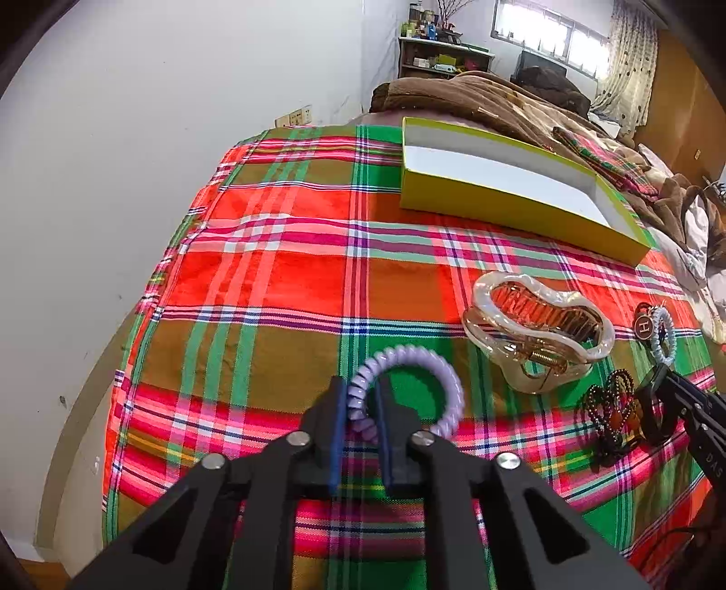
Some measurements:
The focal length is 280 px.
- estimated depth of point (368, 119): 452mm
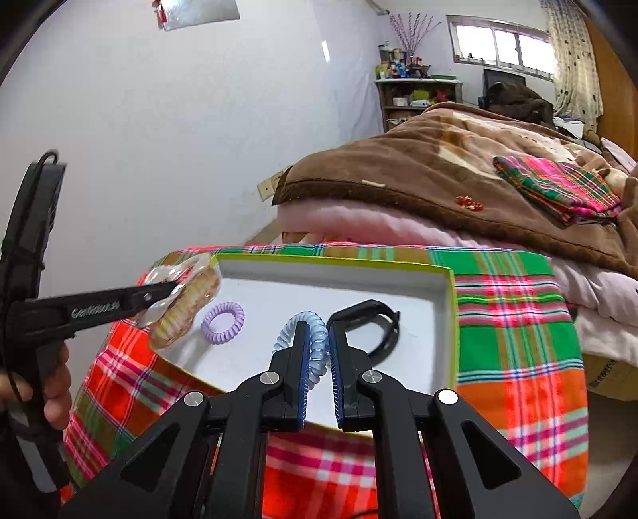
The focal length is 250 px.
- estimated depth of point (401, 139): 525mm
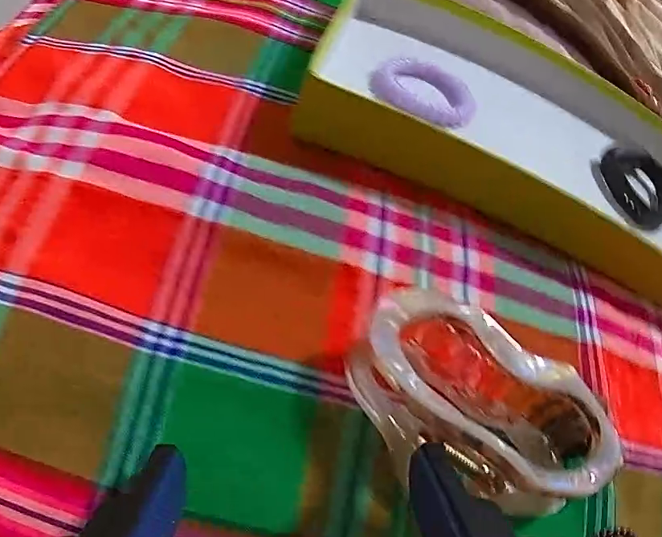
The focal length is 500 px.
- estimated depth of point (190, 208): 171mm
